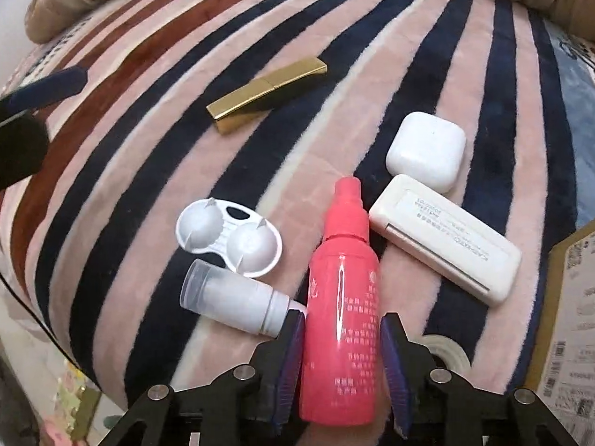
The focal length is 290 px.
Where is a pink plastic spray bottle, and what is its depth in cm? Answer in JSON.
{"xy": [337, 393], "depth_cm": 9.8}
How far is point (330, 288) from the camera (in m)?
0.12
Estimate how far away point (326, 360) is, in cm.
10.3
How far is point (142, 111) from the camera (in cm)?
18.0
